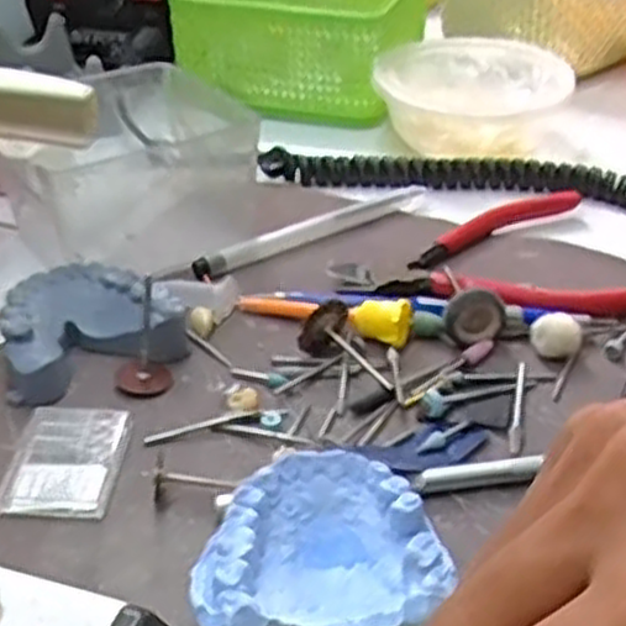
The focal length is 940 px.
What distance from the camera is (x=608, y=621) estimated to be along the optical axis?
0.146m

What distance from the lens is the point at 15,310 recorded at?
1.157 ft

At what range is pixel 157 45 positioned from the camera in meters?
0.559

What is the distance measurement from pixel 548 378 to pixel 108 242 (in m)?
0.208

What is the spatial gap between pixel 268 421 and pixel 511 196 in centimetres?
21.3

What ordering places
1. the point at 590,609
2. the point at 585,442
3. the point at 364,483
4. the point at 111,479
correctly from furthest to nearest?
the point at 111,479 → the point at 364,483 → the point at 585,442 → the point at 590,609

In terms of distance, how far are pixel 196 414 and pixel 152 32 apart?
308 mm

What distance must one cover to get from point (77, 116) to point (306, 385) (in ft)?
0.477

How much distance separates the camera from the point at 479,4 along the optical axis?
58.2 cm

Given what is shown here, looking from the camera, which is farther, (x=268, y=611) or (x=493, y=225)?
(x=493, y=225)

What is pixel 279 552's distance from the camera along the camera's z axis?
0.265 meters

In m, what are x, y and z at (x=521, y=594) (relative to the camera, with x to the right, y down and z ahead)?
(0.038, 0.051, 0.167)

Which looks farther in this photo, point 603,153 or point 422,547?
point 603,153

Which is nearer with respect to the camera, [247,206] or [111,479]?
[111,479]

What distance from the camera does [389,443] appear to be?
322 millimetres

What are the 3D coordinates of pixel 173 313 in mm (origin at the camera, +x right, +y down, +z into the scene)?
(-52, 0, 349)

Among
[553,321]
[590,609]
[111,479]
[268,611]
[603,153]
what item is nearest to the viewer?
[590,609]

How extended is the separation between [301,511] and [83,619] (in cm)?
10.0

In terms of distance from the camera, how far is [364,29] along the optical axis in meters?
0.511

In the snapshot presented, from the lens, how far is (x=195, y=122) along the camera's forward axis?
45.4 cm

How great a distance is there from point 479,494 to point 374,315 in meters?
0.090

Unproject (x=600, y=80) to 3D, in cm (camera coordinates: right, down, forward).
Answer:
(18.7, -15.0, 61.3)

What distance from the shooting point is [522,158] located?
482 mm
